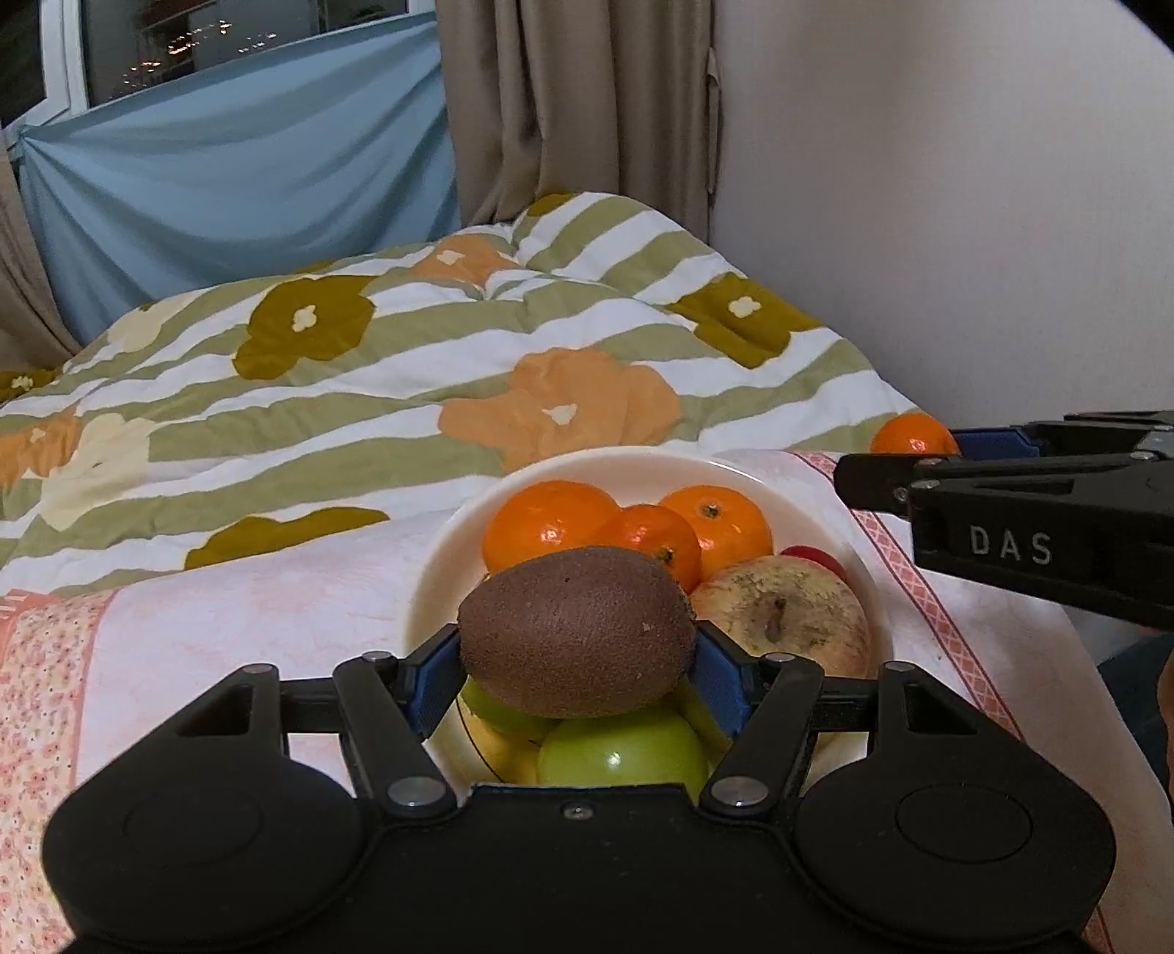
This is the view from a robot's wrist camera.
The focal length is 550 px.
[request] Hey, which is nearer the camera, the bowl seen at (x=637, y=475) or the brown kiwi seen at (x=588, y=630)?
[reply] Looks like the brown kiwi.
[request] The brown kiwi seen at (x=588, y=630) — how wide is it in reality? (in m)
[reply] Roughly 0.059 m.
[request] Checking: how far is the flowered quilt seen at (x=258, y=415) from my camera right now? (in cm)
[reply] About 63.5 cm from the camera.
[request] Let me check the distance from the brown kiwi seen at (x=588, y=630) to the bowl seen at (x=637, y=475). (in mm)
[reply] Straight line: 154 mm.
